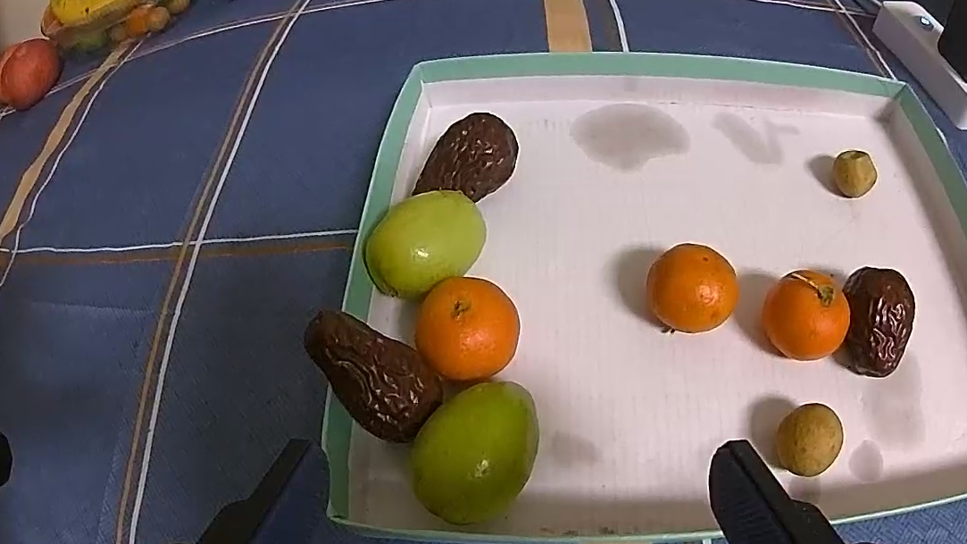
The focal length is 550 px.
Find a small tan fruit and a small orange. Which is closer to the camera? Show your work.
Small tan fruit: pixel (808, 437), depth ≈ 16.8 cm
Small orange: pixel (465, 336), depth ≈ 18.8 cm
Compare the depths: 16.8 < 18.8
Answer: small tan fruit
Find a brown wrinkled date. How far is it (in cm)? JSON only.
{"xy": [882, 300], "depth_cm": 18.1}
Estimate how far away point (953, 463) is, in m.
0.172
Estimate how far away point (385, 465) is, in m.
0.195
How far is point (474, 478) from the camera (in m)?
0.162
